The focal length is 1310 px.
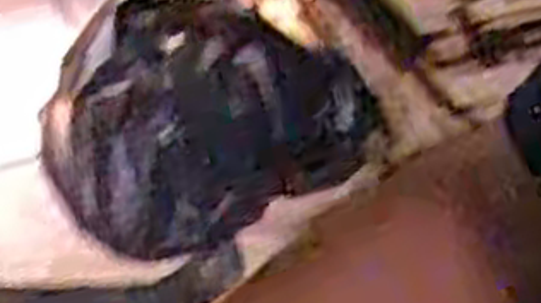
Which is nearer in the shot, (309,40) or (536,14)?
(536,14)

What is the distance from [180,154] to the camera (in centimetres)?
75.7

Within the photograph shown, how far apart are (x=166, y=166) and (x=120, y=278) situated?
0.232 ft

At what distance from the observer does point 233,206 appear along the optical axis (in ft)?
2.486

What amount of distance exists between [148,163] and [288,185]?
0.274 feet

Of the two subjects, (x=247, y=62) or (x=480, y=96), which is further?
(x=247, y=62)

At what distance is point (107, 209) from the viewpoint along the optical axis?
74.1 centimetres

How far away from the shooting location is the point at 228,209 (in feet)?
2.471

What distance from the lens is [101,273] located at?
725 millimetres

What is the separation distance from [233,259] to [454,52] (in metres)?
0.170

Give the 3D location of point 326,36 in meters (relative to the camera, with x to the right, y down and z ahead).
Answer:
(0.034, -0.070, 0.799)

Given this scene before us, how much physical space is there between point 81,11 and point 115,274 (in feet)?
1.310

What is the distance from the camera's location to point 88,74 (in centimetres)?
74.5

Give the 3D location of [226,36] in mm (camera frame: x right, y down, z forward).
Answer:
(-26, -68, 777)

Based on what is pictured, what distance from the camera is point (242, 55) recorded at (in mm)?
779

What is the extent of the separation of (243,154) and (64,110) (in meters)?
0.107

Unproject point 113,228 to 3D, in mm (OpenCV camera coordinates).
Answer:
(-88, 43, 739)

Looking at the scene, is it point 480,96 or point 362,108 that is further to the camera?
point 362,108

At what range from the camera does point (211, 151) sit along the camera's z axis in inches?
29.98

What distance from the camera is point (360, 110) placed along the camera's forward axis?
78.2cm

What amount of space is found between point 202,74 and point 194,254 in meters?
0.107
